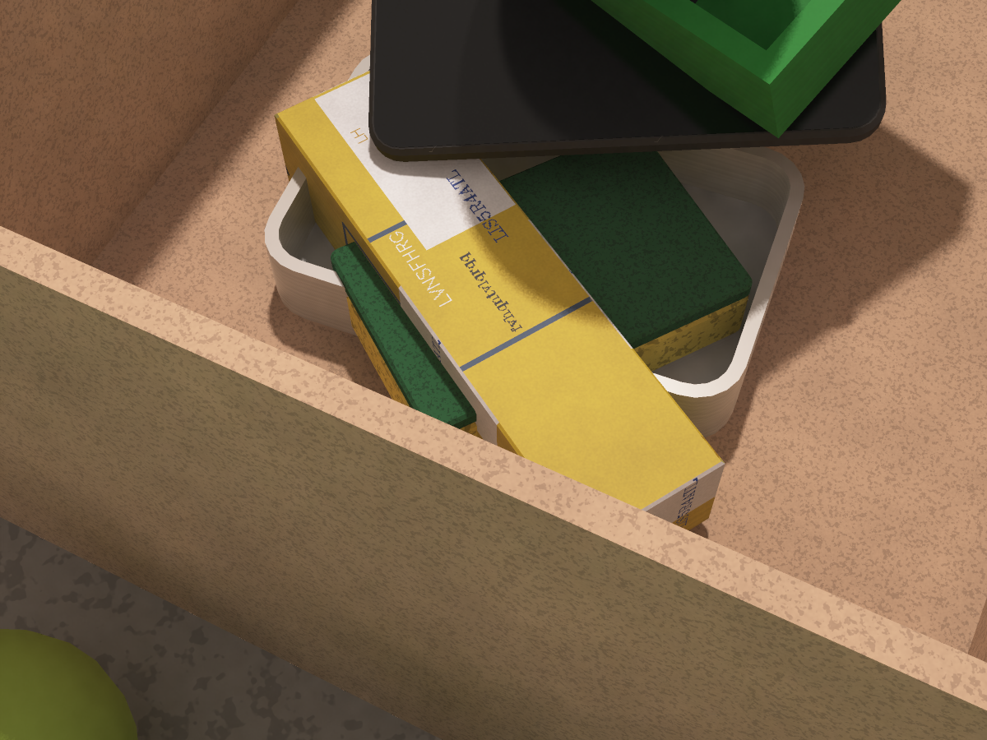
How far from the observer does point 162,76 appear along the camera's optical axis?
1.420 ft

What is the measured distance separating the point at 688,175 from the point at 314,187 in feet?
0.395

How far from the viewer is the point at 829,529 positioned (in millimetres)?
389

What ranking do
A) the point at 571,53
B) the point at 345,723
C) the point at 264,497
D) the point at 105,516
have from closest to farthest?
the point at 264,497, the point at 105,516, the point at 345,723, the point at 571,53

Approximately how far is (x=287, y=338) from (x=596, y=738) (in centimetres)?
17.8

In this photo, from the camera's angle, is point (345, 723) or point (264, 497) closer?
point (264, 497)

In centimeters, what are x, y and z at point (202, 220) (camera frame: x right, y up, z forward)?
(-9.4, 4.8, 44.6)

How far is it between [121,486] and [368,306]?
10.6 cm

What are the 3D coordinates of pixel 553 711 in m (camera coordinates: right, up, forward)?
(0.013, -0.073, 0.295)

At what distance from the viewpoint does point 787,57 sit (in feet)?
1.161

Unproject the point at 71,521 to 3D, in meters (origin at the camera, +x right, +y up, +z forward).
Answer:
(-0.110, -0.040, 0.360)

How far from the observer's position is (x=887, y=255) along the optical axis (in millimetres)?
437

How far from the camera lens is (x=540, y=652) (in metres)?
0.266

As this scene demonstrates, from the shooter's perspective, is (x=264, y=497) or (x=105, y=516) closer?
(x=264, y=497)

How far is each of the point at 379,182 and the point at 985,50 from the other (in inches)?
8.90

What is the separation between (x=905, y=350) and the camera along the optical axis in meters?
0.419

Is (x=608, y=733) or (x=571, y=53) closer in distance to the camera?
(x=608, y=733)

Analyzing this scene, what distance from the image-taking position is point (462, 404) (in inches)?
14.86

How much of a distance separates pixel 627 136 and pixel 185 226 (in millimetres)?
149

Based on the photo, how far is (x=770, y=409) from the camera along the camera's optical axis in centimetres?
40.9

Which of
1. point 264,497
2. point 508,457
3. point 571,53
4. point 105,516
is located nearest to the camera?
point 508,457

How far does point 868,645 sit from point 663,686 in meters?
0.058

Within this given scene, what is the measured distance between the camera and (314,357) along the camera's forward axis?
1.377ft
